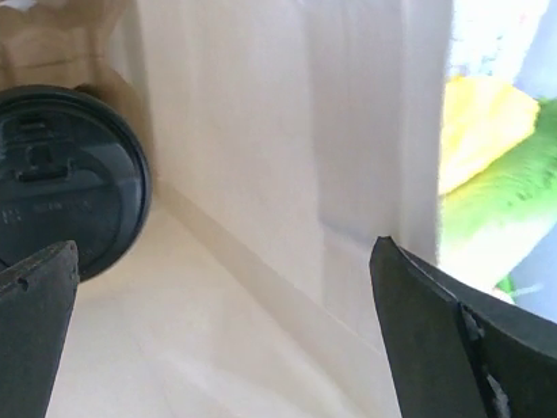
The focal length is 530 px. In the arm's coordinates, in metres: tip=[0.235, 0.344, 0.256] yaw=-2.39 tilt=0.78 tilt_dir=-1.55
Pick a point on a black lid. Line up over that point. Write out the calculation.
Black lid: at (44, 166)
Going straight down, the gripper lands at: (98, 168)
Gap right in the picture: about -0.021 m
Gap up in the picture: about 0.004 m
Picture right, in the arm's axes = (cos(yaw), sin(yaw)) = (cos(-2.39), sin(-2.39)) = (-0.731, -0.683)
Picture up, in the arm's axes = (-sin(yaw), cos(yaw)) = (0.683, -0.731)
Move = gap right * picture right + gap up * picture up = -0.021 * (-0.731, -0.683) + 0.004 * (0.683, -0.731) = (0.018, 0.011) m
Goal = tip + move = (0.235, 0.344) + (0.018, 0.011) = (0.253, 0.355) m
Distance to move = sqrt(0.018^2 + 0.011^2) = 0.021 m
Lined up before the move (within 0.02 m)? 0.021 >= 0.02, so no
